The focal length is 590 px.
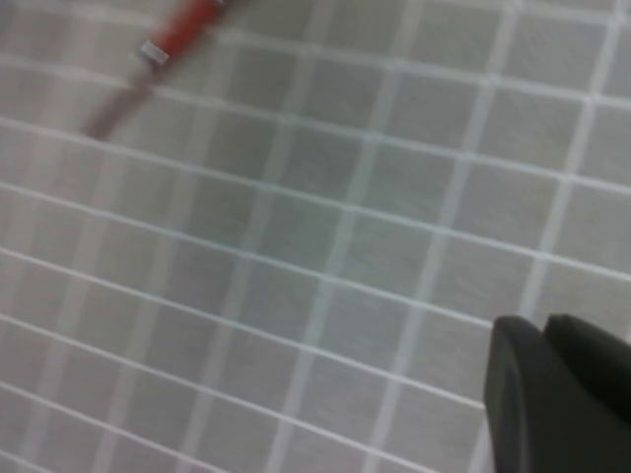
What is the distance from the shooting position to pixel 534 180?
29.1 centimetres

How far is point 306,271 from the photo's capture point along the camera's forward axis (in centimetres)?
32.1

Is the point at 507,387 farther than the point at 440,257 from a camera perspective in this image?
No

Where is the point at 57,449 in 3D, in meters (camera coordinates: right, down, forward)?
(-0.151, 0.125, 0.362)

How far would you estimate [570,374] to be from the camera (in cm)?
9.0

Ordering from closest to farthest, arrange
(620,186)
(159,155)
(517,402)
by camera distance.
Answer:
1. (517,402)
2. (620,186)
3. (159,155)

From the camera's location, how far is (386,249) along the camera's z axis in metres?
0.31

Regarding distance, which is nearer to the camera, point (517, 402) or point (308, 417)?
point (517, 402)

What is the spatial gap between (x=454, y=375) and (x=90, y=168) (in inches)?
9.51

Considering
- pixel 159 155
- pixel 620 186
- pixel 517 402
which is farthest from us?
pixel 159 155

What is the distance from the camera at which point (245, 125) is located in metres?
0.33

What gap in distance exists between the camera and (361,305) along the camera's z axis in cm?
31.1

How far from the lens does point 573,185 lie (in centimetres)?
28.6

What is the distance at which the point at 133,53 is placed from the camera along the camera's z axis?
1.169ft

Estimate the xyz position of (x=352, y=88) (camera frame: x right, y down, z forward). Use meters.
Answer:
(0.024, -0.083, 0.319)

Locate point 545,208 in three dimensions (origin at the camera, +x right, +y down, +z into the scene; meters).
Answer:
(0.115, -0.017, 0.289)

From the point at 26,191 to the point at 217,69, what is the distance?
145 mm

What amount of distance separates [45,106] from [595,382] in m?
0.37

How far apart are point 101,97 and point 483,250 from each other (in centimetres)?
24.0

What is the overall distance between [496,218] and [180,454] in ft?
0.71

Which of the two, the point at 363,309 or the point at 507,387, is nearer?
the point at 507,387

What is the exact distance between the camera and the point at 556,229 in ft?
0.94
